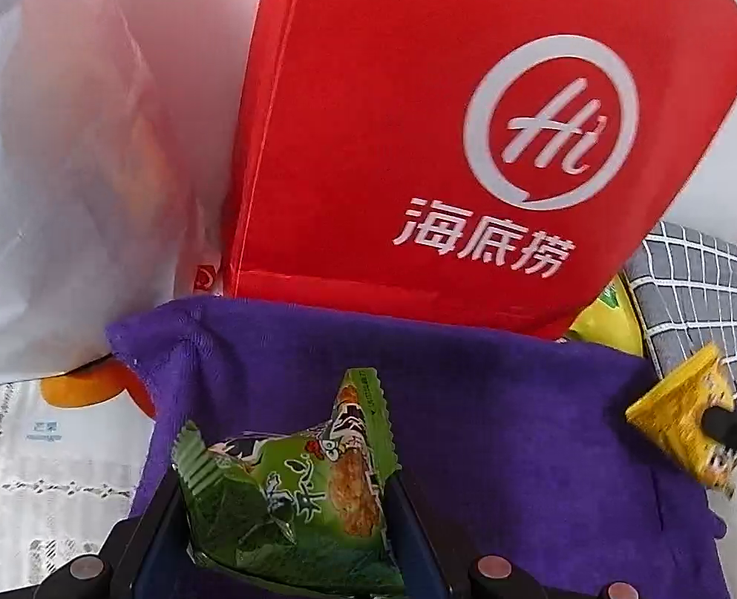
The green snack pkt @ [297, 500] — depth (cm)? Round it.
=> About 9 centimetres.
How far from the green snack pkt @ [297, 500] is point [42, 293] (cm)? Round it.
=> About 11 centimetres.
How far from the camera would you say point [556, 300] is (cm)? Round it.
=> About 25 centimetres.
